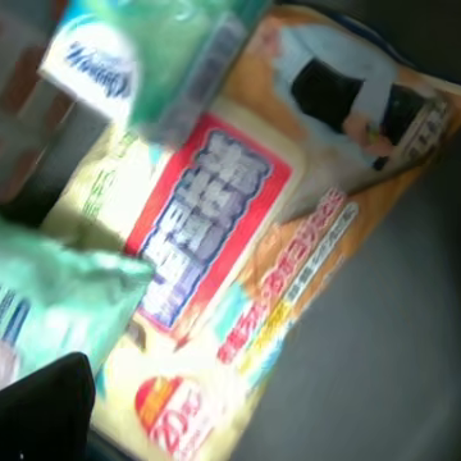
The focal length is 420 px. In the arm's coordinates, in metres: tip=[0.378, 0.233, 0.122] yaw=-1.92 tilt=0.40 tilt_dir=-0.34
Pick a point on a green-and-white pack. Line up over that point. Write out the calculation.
Green-and-white pack: at (128, 51)
Spot straight below the gripper: (282, 310)
Error right in the picture: about -0.046 m
Error up in the picture: about 0.084 m
Picture right, in the arm's axes = (cos(yaw), sin(yaw)) = (cos(-1.92), sin(-1.92)) = (-0.342, -0.940)
Picture up, in the arm's axes = (-sin(yaw), cos(yaw)) = (0.940, -0.342)
Move = error right * picture right + error up * picture up = -0.046 * (-0.342, -0.940) + 0.084 * (0.940, -0.342) = (0.095, 0.015) m
Goal = tip + move = (0.378, 0.233) + (0.095, 0.015) = (0.473, 0.248) m
Distance to move = sqrt(0.095^2 + 0.015^2) = 0.096 m
Lined up before moving (within 0.02 m)? 0.096 >= 0.02, so no
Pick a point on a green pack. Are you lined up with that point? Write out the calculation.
Green pack: at (13, 295)
Spot straight below the gripper: (282, 310)
Error right in the picture: about -0.098 m
Error up in the picture: about 0.007 m
Picture right, in the arm's axes = (cos(yaw), sin(yaw)) = (cos(-1.92), sin(-1.92)) = (-0.342, -0.940)
Picture up, in the arm's axes = (-sin(yaw), cos(yaw)) = (0.940, -0.342)
Move = error right * picture right + error up * picture up = -0.098 * (-0.342, -0.940) + 0.007 * (0.940, -0.342) = (0.040, 0.090) m
Goal = tip + move = (0.378, 0.233) + (0.040, 0.090) = (0.418, 0.323) m
Distance to move = sqrt(0.040^2 + 0.090^2) = 0.098 m
Lined up (within 0.02 m)? 0.098 >= 0.02, so no
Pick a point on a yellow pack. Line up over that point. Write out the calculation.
Yellow pack: at (295, 243)
Spot straight below the gripper: (282, 310)
Error right in the picture: about 0.004 m
Error up in the picture: about 0.026 m
Picture right, in the arm's axes = (cos(yaw), sin(yaw)) = (cos(-1.92), sin(-1.92)) = (-0.342, -0.940)
Picture up, in the arm's axes = (-sin(yaw), cos(yaw)) = (0.940, -0.342)
Move = error right * picture right + error up * picture up = 0.004 * (-0.342, -0.940) + 0.026 * (0.940, -0.342) = (0.023, -0.013) m
Goal = tip + move = (0.378, 0.233) + (0.023, -0.013) = (0.401, 0.220) m
Distance to move = sqrt(0.023^2 + (-0.013)^2) = 0.026 m
Lined up before moving (within 0.02 m)? 0.026 >= 0.02, so no
